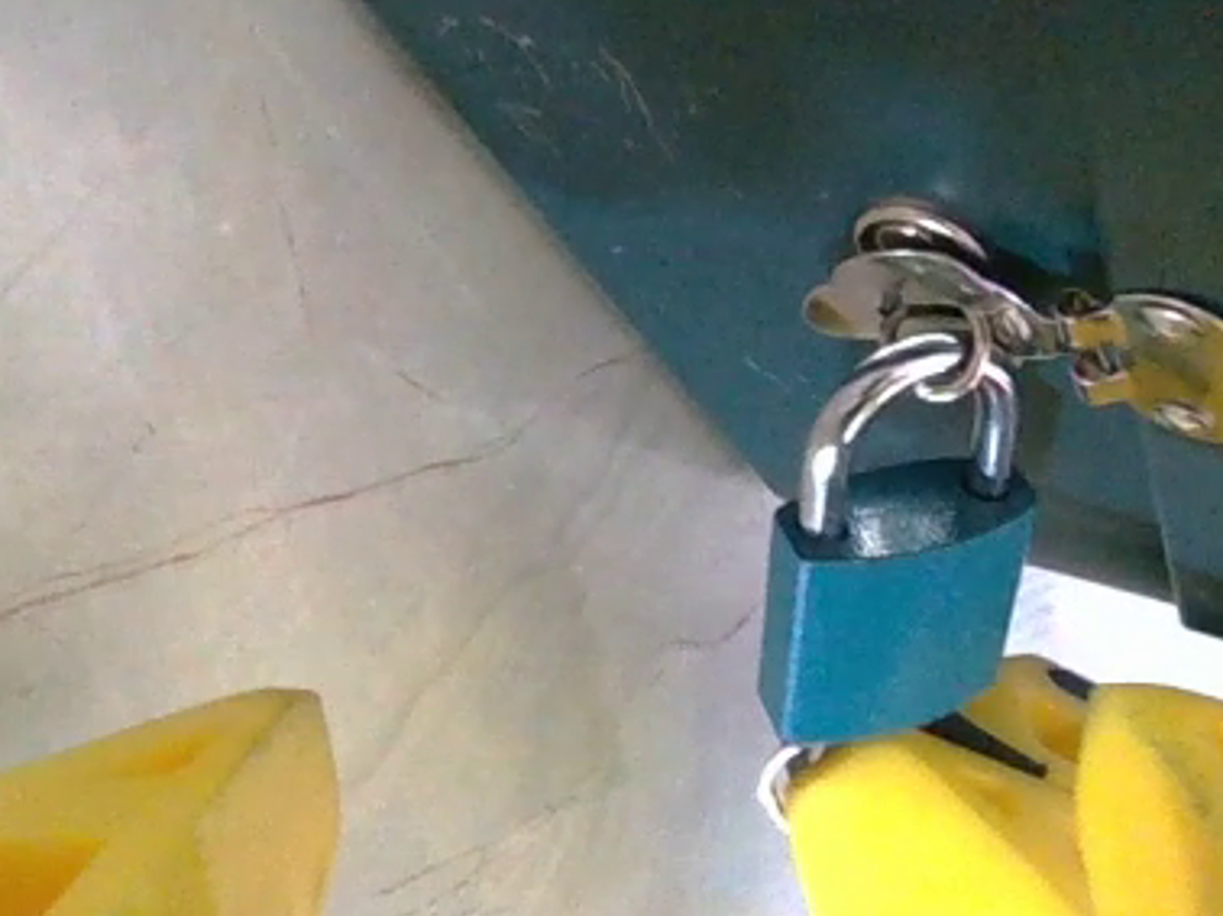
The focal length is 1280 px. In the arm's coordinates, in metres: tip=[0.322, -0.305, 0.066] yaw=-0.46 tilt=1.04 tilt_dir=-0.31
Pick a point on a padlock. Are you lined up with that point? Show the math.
Padlock: at (891, 610)
Spot straight below the gripper: (273, 584)
Error right in the image ≈ 0.024 m
Error up in the image ≈ 0.001 m
Image right, in the arm's axes = (cos(yaw), sin(yaw)) = (cos(-0.46), sin(-0.46)) = (0.896, -0.444)
Image up, in the arm's axes = (-sin(yaw), cos(yaw)) = (0.444, 0.896)
Move = error right · image right + error up · image up = 0.024 · (0.896, -0.444) + 0.001 · (0.444, 0.896) = (0.022, -0.010) m
New position = tip + move = (0.322, -0.305) + (0.022, -0.010) = (0.344, -0.315) m
Distance to move = √(0.022² + (-0.010)²) = 0.024 m
Lined up (within 0.02 m)? 0.024 ≥ 0.02, so no
